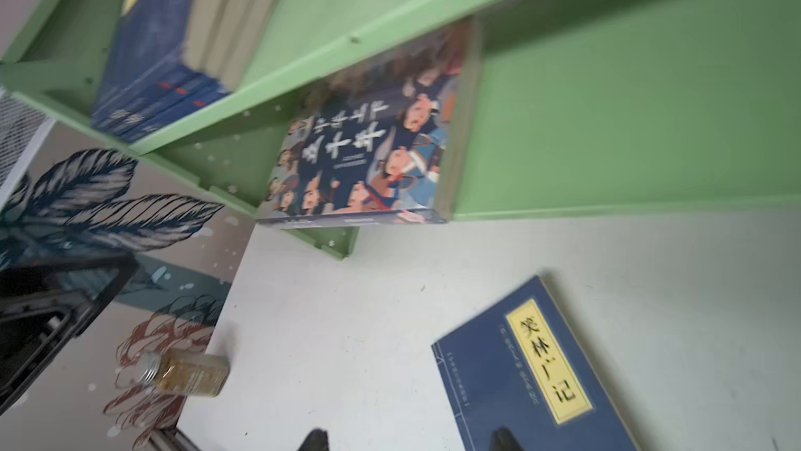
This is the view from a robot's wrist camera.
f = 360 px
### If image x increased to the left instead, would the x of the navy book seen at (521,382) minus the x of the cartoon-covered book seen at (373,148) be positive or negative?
negative

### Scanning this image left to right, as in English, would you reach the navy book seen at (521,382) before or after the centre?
after

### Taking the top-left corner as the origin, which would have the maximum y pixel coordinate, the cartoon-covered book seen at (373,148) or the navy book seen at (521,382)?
the navy book

